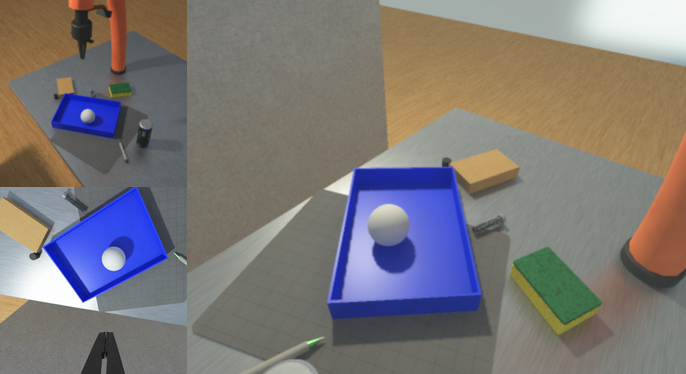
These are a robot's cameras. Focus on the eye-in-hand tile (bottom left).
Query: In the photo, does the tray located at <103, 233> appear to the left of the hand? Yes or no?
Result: yes
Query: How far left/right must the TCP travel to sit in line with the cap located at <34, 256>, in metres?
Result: left 0.222 metres
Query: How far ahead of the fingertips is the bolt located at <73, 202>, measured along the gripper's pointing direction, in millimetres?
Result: 353 millimetres
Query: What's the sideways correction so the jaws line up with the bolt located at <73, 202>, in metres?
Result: left 0.098 metres
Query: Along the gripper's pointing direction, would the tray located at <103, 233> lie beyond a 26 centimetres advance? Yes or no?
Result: yes
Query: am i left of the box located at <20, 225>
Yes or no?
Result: no
